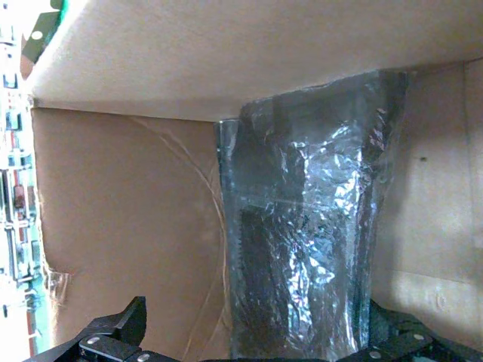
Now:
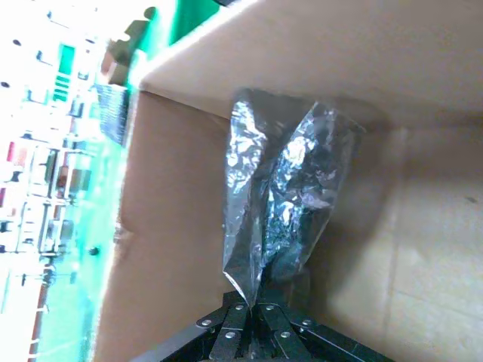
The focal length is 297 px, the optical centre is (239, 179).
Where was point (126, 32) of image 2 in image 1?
[35, 28]
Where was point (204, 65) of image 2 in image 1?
[89, 67]
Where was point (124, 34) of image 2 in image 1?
[34, 31]
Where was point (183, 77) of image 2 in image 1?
[74, 84]
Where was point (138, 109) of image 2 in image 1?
[35, 130]
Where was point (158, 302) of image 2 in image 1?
hidden
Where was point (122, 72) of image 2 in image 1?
hidden
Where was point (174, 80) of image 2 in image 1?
[66, 89]
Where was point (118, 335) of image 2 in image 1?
out of view
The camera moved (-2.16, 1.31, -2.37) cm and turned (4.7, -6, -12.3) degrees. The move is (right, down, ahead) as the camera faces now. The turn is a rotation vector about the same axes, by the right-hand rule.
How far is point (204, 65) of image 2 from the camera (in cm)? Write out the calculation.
Match in image 1: (89, 67)
Lens distortion: small
Corrected for the turn = (89, 67) rotated by (-4.7, 6, 12.3) degrees = (152, 74)
Parallax in x = 152 - 204 = -52 px
Pixels from centre = 152 - 239 = -87 px
Depth = (focal length * move right - pixels from centre * move ahead) / parallax = (297 * (-2.16) - (-87) * (-2.37)) / (-52) = (-641.52 - 206.19) / (-52) = -847.71 / (-52) = 16.3 cm
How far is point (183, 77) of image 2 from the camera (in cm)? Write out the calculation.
Match in image 1: (74, 84)
Lens distortion: small
Corrected for the turn = (74, 84) rotated by (-4.7, 6, 12.3) degrees = (135, 87)
Parallax in x = 135 - 183 = -48 px
Pixels from centre = 135 - 239 = -104 px
Depth = (focal length * move right - pixels from centre * move ahead) / parallax = (297 * (-2.16) - (-104) * (-2.37)) / (-48) = (-641.52 - 246.48) / (-48) = -888 / (-48) = 18.5 cm
